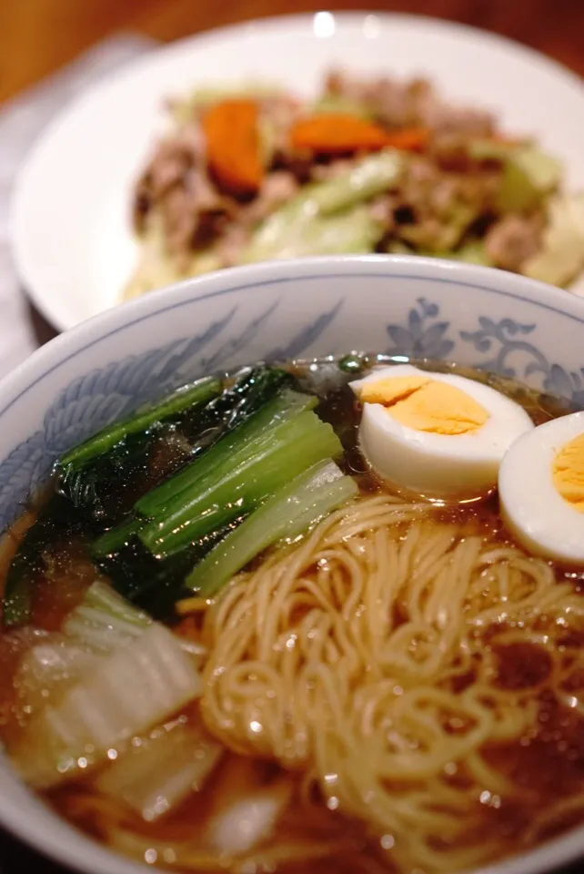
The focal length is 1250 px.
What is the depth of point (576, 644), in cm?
33.5
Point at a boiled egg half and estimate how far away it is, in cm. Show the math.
Position in the image: (436, 431)
Opposite edges: (363, 410), (505, 452)
Size in the image = sqrt((505 - 363)**2 + (452 - 410)**2) = 148 px
Actual size ~ 4.3 cm
Distance = focal length * actual size / size in the image = 1250 * 4.3 / 148 = 36.3 cm
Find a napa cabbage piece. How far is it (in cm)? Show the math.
Position in the image: (102, 688)
Opposite edges: (24, 776), (158, 625)
Size in the image = sqrt((158 - 24)**2 + (776 - 625)**2) = 202 px
Actual size ~ 5.3 cm
Distance = focal length * actual size / size in the image = 1250 * 5.3 / 202 = 32.8 cm
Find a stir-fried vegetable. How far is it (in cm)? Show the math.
Position in the image: (328, 214)
Opposite edges: (245, 259), (401, 170)
Size in the image = sqrt((401 - 245)**2 + (259 - 170)**2) = 180 px
Actual size ~ 7.6 cm
Distance = focal length * actual size / size in the image = 1250 * 7.6 / 180 = 52.8 cm
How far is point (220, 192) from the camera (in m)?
0.539
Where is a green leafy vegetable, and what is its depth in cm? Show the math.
Position in the image: (241, 483)
Opposite edges: (146, 545), (328, 425)
Size in the image = sqrt((328 - 146)**2 + (545 - 425)**2) = 218 px
Actual size ~ 6.2 cm
Distance = focal length * actual size / size in the image = 1250 * 6.2 / 218 = 35.6 cm
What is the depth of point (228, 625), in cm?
34.2
